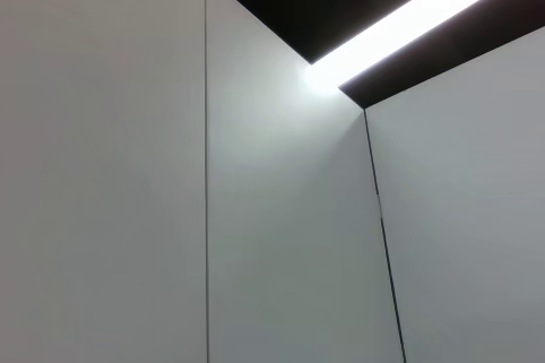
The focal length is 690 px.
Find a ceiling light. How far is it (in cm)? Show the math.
Position in the image: (401, 27)
Opposite edges: (397, 9), (415, 38)
Size in pixels = √((415 − 397)² + (38 − 9)²) = 34 px
Physical size ≈ 14.2 cm
Depth = focal length × physical size / size in pixels = 690 × 14.2 / 34 = 288.2 cm
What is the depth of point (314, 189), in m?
0.992
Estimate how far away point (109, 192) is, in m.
0.662
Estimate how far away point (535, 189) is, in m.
0.959
